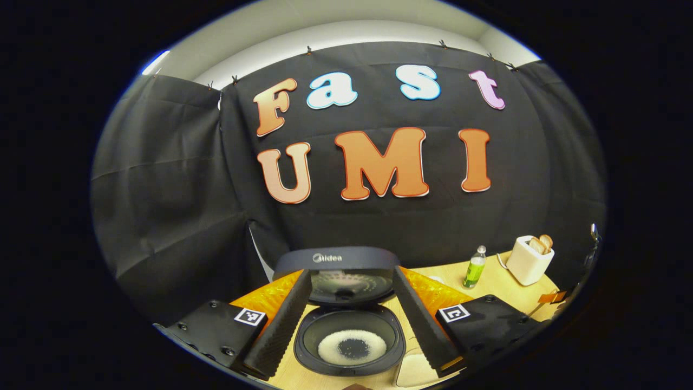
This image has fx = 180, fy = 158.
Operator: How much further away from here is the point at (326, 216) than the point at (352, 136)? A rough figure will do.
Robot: 143 millimetres
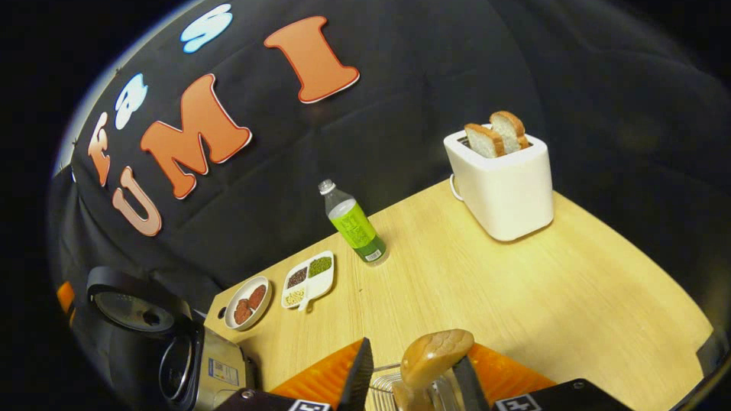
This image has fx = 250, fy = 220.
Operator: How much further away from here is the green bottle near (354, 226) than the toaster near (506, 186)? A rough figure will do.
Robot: 154 millimetres
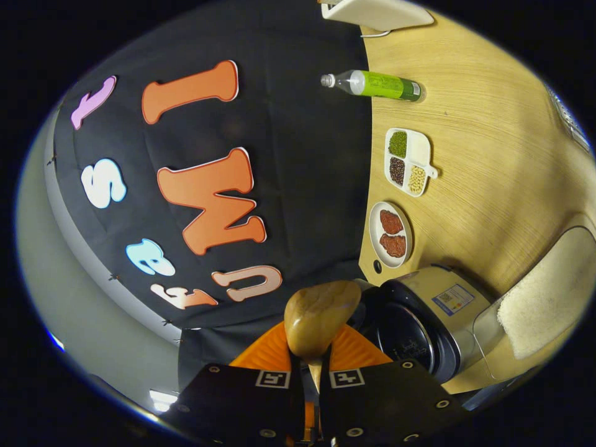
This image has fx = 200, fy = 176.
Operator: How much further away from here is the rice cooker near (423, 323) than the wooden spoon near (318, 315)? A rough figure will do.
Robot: 104 millimetres
